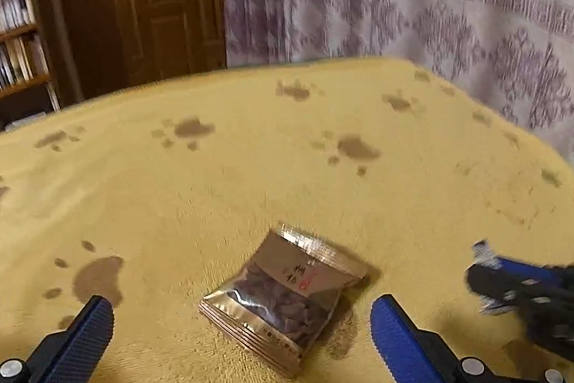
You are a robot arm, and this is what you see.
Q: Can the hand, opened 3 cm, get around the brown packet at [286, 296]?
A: no
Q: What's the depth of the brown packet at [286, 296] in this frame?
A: 0.166 m from the camera.
